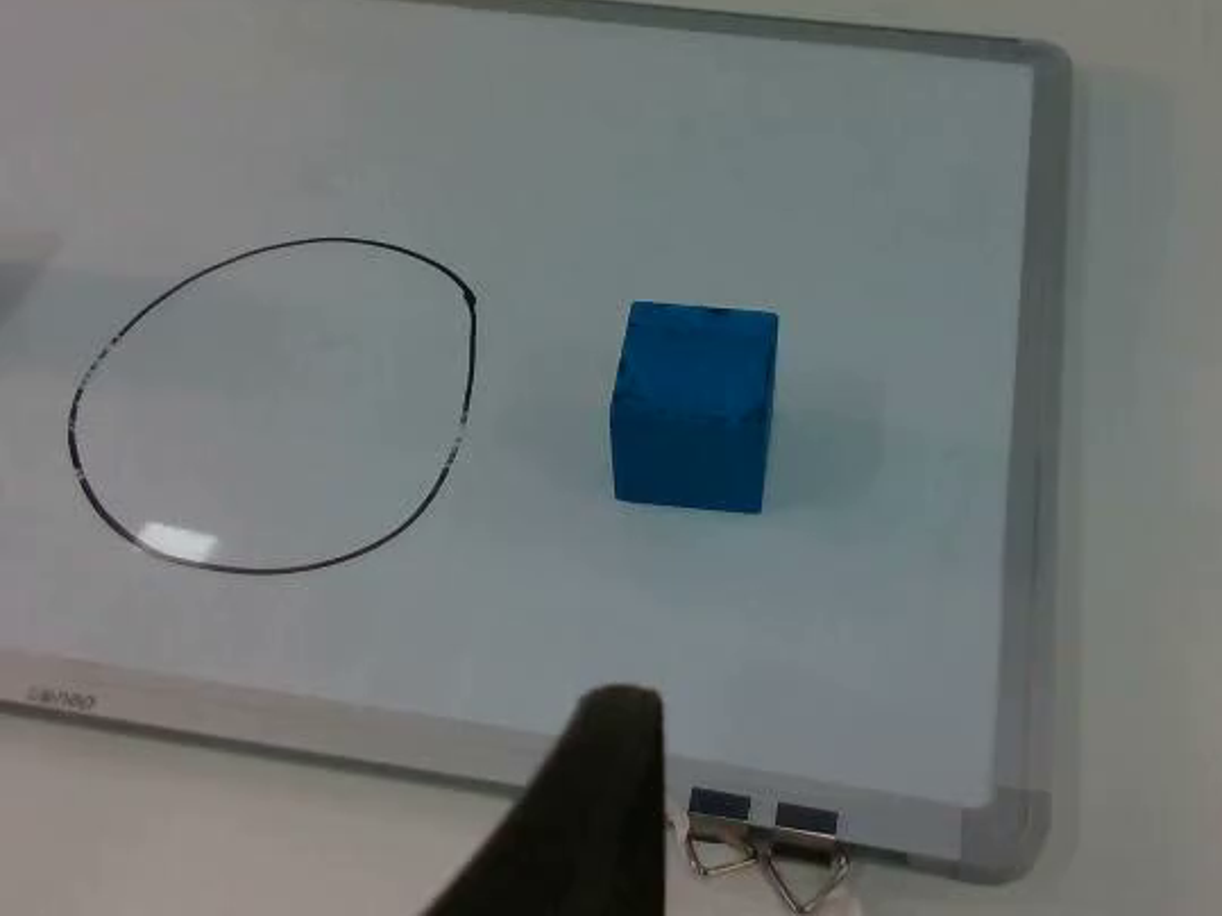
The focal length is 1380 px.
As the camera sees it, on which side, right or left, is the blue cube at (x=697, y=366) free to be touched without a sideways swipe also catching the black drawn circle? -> Right
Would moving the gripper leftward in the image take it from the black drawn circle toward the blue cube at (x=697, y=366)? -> No
